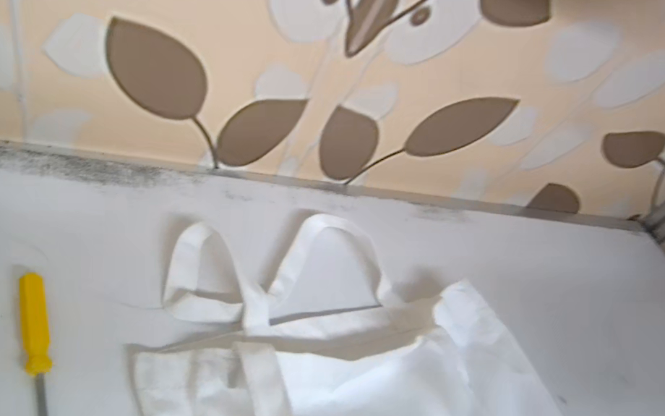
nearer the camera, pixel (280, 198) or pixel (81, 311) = Pixel (81, 311)
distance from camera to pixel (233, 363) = 0.355 m
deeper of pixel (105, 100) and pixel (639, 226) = Pixel (639, 226)
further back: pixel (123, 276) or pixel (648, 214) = Pixel (648, 214)
